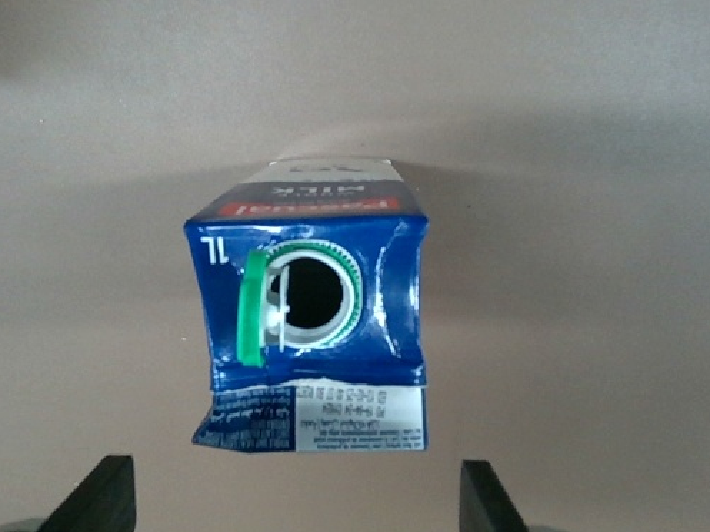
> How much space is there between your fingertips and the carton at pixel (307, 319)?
~5.1 centimeters
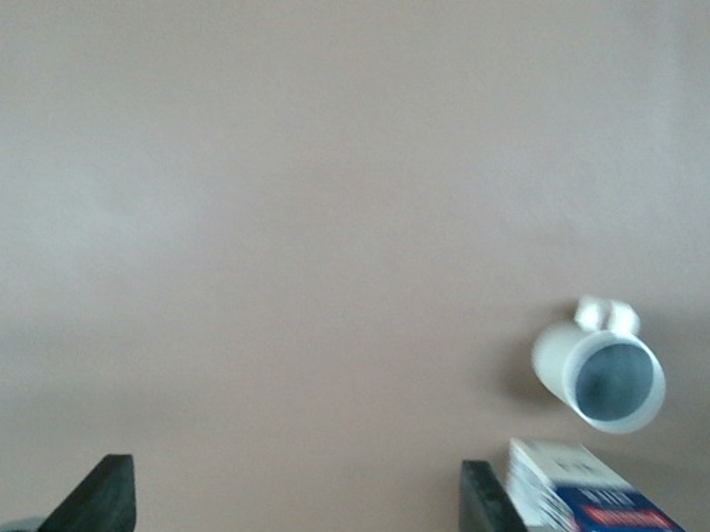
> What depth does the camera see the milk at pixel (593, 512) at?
~42.3 centimeters
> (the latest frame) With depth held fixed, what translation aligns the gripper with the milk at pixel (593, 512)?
21.0 centimeters to the right / 13.8 centimeters down
